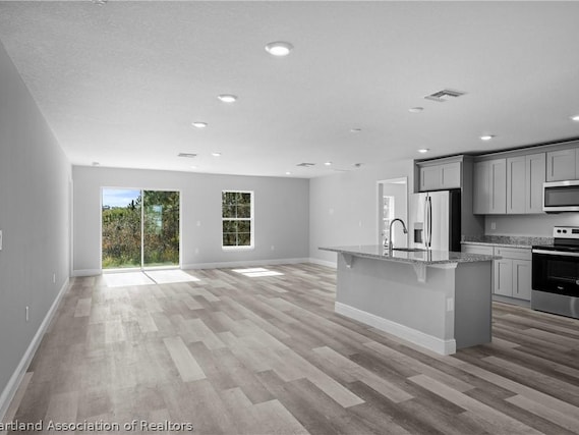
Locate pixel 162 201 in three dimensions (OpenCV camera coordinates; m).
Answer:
(-3.00, -0.39, 9.60)

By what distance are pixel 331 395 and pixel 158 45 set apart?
2.65 m

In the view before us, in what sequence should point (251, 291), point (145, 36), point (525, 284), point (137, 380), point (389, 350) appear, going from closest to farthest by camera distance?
point (145, 36) → point (137, 380) → point (389, 350) → point (525, 284) → point (251, 291)

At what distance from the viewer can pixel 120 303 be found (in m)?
5.99

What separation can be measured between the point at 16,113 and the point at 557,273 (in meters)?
6.22

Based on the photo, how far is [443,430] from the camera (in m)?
2.36

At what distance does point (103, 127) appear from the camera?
5.01 m

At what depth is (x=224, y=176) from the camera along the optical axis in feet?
33.5

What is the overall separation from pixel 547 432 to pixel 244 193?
8.87 meters

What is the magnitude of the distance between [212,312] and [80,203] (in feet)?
16.4

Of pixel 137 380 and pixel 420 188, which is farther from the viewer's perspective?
pixel 420 188

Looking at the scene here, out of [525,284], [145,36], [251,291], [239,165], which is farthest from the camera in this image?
[239,165]

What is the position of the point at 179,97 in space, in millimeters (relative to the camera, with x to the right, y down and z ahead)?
(-1010, -1106, 3738)

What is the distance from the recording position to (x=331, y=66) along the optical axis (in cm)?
296

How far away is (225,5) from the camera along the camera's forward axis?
2131mm

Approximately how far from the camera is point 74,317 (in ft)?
16.8

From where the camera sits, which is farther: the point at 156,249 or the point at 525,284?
the point at 156,249

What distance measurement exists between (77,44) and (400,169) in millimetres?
6353

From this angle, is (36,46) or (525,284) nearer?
(36,46)

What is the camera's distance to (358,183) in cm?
917

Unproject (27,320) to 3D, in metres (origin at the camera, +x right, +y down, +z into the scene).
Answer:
(-2.28, 0.90, 3.58)

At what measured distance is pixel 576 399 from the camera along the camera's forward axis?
2.76 metres

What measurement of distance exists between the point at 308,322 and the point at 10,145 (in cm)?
340
